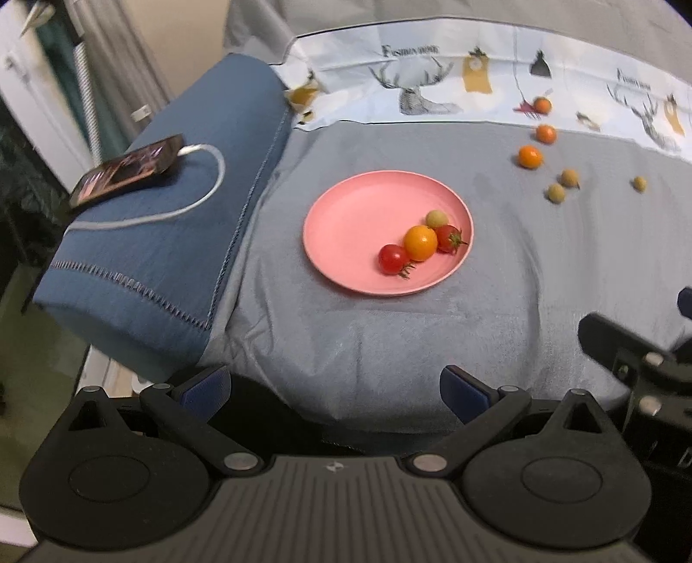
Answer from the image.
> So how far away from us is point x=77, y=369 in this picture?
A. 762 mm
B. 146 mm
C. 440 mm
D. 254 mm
A. 762 mm
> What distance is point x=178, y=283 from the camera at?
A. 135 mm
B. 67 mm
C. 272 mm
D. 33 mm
C. 272 mm
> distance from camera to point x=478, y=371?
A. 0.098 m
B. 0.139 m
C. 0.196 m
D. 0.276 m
D. 0.276 m
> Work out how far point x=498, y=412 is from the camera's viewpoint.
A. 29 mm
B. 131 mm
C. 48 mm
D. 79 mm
D. 79 mm
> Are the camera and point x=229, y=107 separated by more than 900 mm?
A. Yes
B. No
B. No
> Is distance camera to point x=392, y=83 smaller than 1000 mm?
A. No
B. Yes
B. Yes
